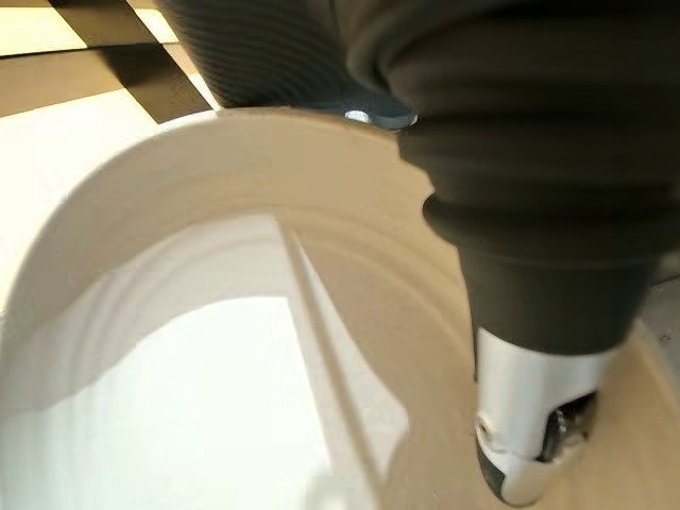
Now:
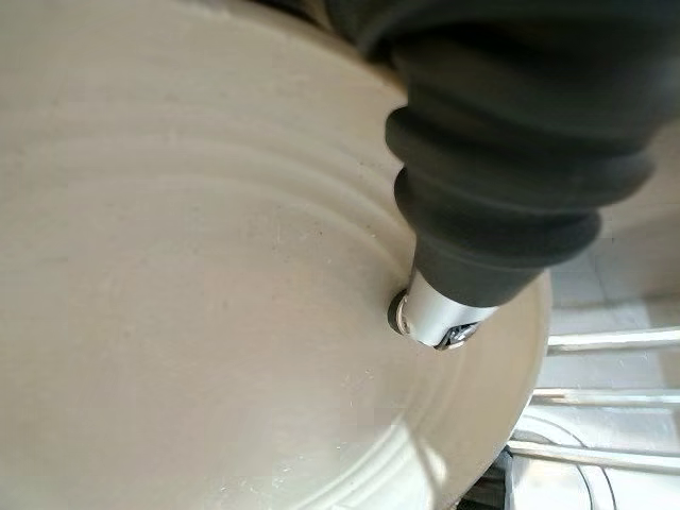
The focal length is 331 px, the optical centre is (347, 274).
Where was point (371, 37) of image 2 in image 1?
on the gripper
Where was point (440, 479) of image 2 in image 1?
out of view
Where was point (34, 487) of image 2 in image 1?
out of view
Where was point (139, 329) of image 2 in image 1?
out of view
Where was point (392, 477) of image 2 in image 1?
out of view
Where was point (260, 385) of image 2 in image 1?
out of view
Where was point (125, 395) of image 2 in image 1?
out of view
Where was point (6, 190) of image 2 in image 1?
out of view
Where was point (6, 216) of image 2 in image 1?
out of view
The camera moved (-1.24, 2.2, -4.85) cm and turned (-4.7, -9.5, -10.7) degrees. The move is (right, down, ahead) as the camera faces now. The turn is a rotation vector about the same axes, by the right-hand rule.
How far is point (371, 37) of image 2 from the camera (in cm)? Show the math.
In image 1: it moves with the camera, so can't triangulate
Depth by eye ≈ 6.6 cm
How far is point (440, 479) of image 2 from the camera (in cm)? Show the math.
In image 1: out of view, so can't triangulate
Depth by eye ≈ 15.5 cm
